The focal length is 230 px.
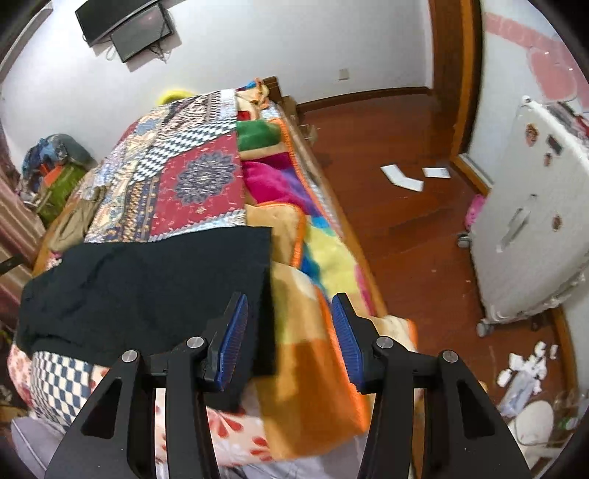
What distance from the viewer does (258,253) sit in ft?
0.70

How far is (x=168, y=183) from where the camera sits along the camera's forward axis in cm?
36.1

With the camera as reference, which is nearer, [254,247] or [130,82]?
[254,247]

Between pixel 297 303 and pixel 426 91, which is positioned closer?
pixel 297 303

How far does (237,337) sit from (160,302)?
0.487 ft

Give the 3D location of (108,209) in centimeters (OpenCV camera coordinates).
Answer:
(-38.9, -7.8, 38.2)

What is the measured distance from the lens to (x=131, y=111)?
1.17 meters

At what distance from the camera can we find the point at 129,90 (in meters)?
1.03

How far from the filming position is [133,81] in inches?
39.21

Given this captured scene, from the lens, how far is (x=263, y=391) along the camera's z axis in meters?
0.14

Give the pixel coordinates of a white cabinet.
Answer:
(530,221)

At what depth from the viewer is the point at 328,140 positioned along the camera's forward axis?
47.87 inches

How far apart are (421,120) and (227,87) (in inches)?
54.12

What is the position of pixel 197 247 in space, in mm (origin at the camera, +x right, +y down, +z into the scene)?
(-96, 3, 233)

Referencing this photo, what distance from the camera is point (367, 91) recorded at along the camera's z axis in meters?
1.47

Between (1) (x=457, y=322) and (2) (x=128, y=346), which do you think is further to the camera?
(1) (x=457, y=322)

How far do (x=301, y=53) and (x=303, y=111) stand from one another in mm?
470

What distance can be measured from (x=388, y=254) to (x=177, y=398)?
0.81 meters
